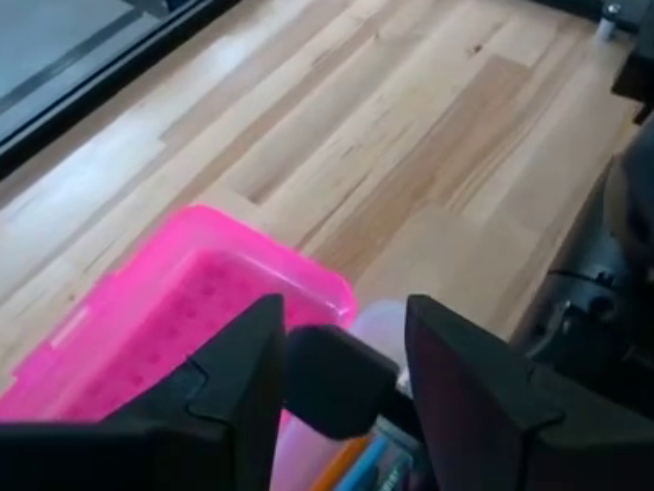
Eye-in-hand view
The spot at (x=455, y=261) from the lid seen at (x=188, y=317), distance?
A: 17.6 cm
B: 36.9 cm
A
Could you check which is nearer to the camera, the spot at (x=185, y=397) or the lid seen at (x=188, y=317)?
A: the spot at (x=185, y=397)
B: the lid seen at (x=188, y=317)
A
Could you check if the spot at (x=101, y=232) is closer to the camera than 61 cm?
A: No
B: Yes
B
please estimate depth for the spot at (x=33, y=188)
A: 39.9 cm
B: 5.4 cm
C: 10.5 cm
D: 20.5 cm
A
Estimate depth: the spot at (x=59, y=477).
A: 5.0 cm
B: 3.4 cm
B
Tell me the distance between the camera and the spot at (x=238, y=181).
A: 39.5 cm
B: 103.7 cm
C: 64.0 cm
A
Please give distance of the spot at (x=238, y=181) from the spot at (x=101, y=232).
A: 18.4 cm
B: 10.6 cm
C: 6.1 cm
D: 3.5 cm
B
